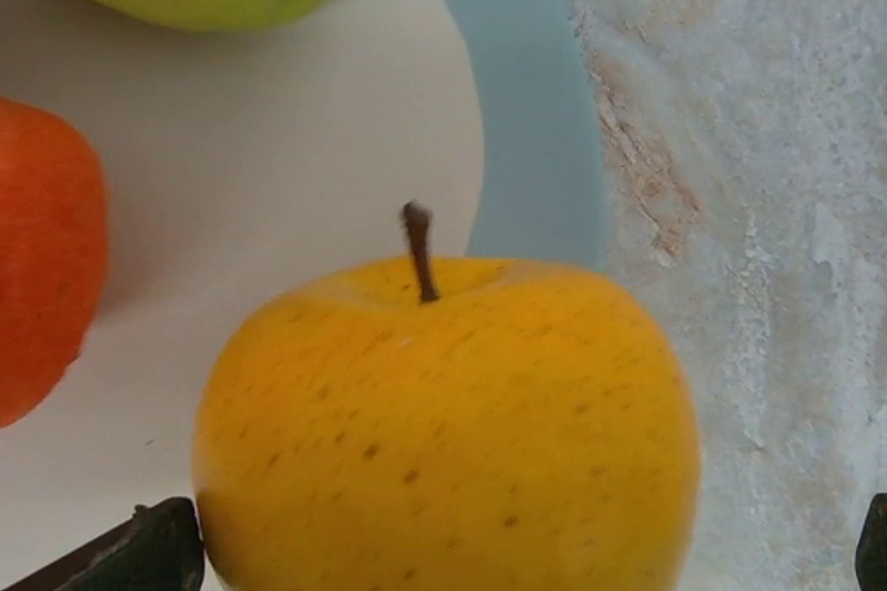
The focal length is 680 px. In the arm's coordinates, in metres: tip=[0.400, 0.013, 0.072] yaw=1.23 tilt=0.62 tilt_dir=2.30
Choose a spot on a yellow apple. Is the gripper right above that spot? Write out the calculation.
Yellow apple: at (450, 474)
Where the gripper would land: (532, 533)
Gap right in the picture ≈ -0.015 m
Gap up in the picture ≈ 0.012 m
Picture right, in the arm's axes = (cos(yaw), sin(yaw)) = (cos(1.23), sin(1.23)) = (0.334, 0.942)
Picture up, in the arm's axes = (-sin(yaw), cos(yaw)) = (-0.942, 0.334)
Move = gap right × picture right + gap up × picture up = -0.015 × (0.334, 0.942) + 0.012 × (-0.942, 0.334) = (-0.016, -0.010) m
Target = tip + move = (0.400, 0.013) + (-0.016, -0.010) = (0.384, 0.003) m
Length of the move = √((-0.016)² + (-0.010)²) = 0.019 m
Lined up (within 0.02 m)? 0.019 < 0.02, so yes
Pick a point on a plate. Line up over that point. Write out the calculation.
Plate: at (529, 131)
Where the gripper would land: (532, 533)
Gap right in the picture ≈ 0.020 m
Gap up in the picture ≈ 0.077 m
Picture right, in the arm's axes = (cos(yaw), sin(yaw)) = (cos(1.23), sin(1.23)) = (0.334, 0.942)
Picture up, in the arm's axes = (-sin(yaw), cos(yaw)) = (-0.942, 0.334)
Move = gap right × picture right + gap up × picture up = 0.020 × (0.334, 0.942) + 0.077 × (-0.942, 0.334) = (-0.066, 0.045) m
Target = tip + move = (0.400, 0.013) + (-0.066, 0.045) = (0.334, 0.058) m
Length of the move = √((-0.066)² + 0.045²) = 0.080 m
Lined up to begin with (within 0.02 m)? 0.080 ≥ 0.02, so no
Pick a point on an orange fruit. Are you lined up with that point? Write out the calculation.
Orange fruit: at (21, 286)
Where the gripper would land: (532, 533)
Gap right in the picture ≈ -0.067 m
Gap up in the picture ≈ 0.034 m
Picture right, in the arm's axes = (cos(yaw), sin(yaw)) = (cos(1.23), sin(1.23)) = (0.334, 0.942)
Picture up, in the arm's axes = (-sin(yaw), cos(yaw)) = (-0.942, 0.334)
Move = gap right × picture right + gap up × picture up = -0.067 × (0.334, 0.942) + 0.034 × (-0.942, 0.334) = (-0.054, -0.052) m
Target = tip + move = (0.400, 0.013) + (-0.054, -0.052) = (0.346, -0.039) m
Length of the move = √((-0.054)² + (-0.052)²) = 0.075 m
Lined up (within 0.02 m)? 0.075 ≥ 0.02, so no
